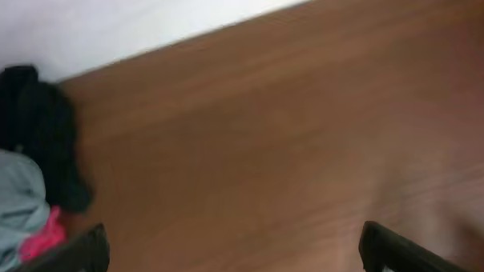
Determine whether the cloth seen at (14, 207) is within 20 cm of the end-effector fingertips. no
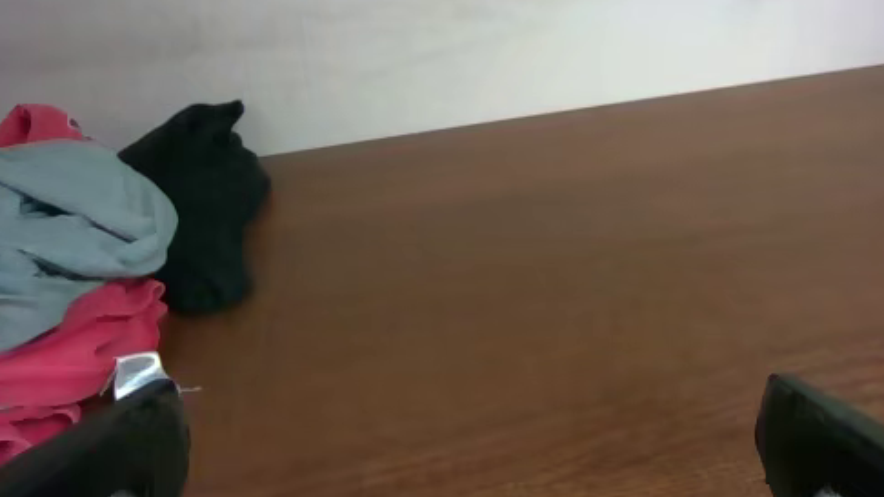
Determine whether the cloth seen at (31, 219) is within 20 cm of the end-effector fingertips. no
